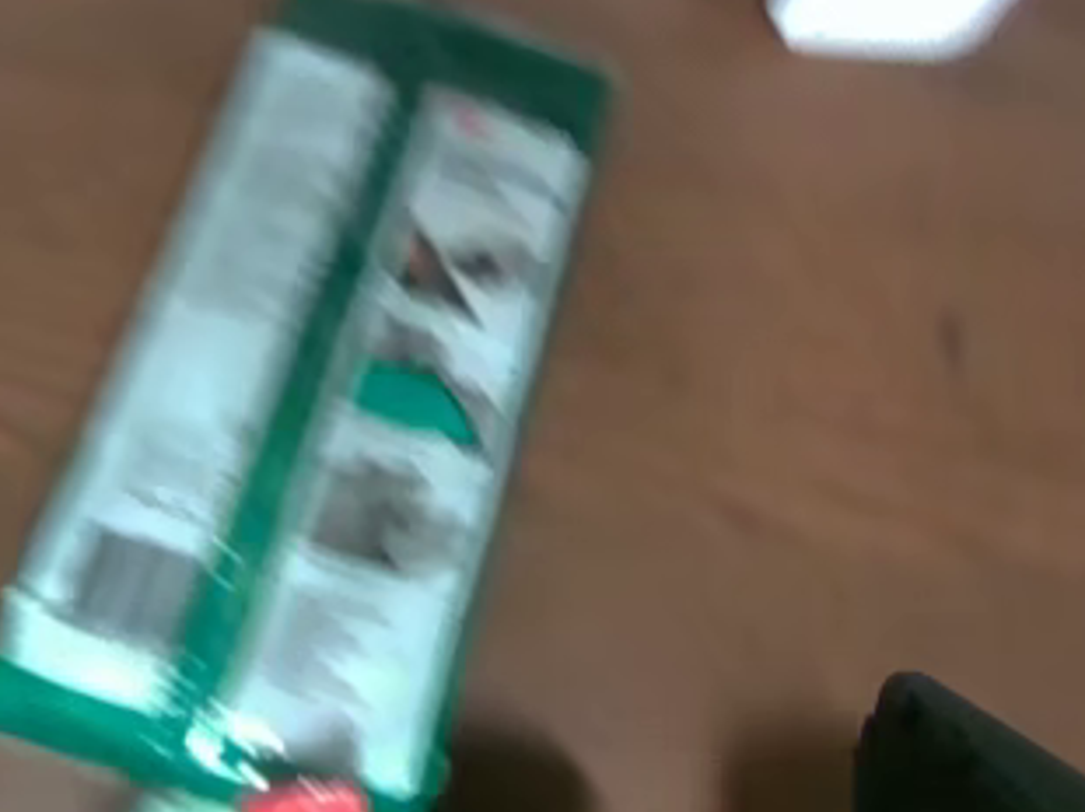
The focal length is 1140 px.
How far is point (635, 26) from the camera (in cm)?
46.6
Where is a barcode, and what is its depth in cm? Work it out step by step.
Location: (141, 575)
Edge pixels: (82, 573), (185, 607)
Apparent span = sqrt((185 - 82)^2 + (607 - 573)^2) = 108 px
Physical span ≈ 3.3 cm
Distance from the camera = focal length * physical span / apparent span = 1140 * 3.3 / 108 = 34.8 cm
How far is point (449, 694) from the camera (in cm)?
35.6
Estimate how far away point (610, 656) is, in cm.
39.1
